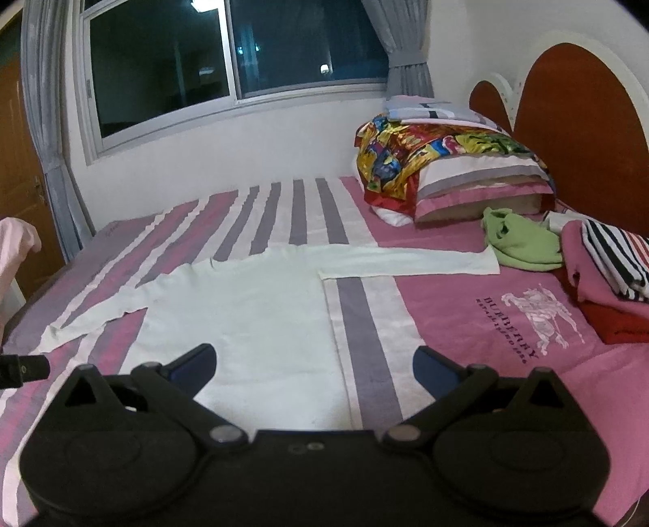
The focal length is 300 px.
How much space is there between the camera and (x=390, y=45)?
1047 millimetres

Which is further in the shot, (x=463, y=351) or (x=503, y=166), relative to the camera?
(x=503, y=166)

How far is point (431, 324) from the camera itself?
456mm

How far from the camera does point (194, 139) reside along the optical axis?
126.7 cm

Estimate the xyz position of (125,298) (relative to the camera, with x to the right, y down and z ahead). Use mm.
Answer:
(-473, 56, 641)

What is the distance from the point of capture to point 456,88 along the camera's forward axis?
1181 millimetres

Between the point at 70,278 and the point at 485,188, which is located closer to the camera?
the point at 485,188

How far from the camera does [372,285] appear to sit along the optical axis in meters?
0.57

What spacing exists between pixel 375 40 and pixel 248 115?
0.77 metres

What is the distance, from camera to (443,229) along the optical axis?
2.485ft

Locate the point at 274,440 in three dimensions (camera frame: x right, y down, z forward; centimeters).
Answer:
(-0.9, 3.4, 5.5)

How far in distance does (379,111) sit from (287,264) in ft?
3.39

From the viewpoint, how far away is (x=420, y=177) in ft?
2.28

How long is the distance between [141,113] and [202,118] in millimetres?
381

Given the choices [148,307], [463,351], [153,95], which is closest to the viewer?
[463,351]

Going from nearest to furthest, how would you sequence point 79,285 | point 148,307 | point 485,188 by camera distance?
1. point 148,307
2. point 485,188
3. point 79,285

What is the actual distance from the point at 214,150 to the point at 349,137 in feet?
2.12

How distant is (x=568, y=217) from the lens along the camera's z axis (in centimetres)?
54.8

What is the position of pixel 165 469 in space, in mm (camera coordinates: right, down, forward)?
(-28, 35, 42)

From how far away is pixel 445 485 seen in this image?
40 millimetres

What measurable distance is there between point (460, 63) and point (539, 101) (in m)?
0.62

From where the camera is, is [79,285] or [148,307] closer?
[148,307]

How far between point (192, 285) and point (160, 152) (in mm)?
1021
